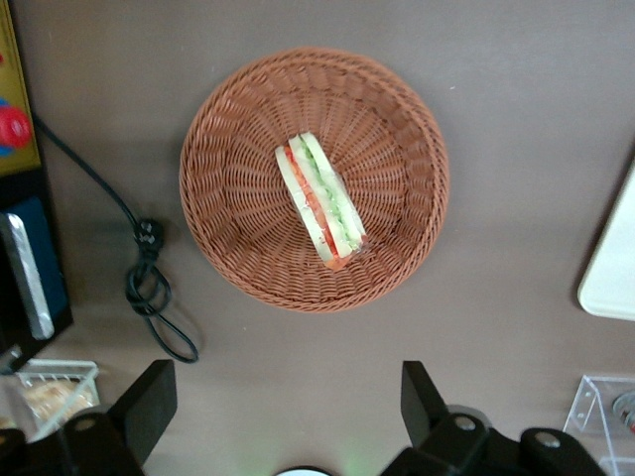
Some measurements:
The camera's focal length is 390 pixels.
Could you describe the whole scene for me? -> A round woven basket holding a wrapped sandwich sits on a plain grey-brown surface. To the left are a black cable and a dark device with a yellow panel and a red button, while a white object and a clear container are partly visible on the right. Dark gripper parts show along the bottom edge.
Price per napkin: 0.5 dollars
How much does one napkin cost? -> One napkin costs 0.5 dollars.
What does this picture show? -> It is an overhead view of a sandwich in a round wicker basket, with a cable and a few other items around it and a robot gripper at the bottom.
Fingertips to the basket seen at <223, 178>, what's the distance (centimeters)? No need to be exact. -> Approx. 34 cm.
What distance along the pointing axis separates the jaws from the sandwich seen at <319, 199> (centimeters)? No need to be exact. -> Approx. 23 cm.
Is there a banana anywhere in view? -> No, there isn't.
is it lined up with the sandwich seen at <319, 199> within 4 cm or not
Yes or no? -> No.
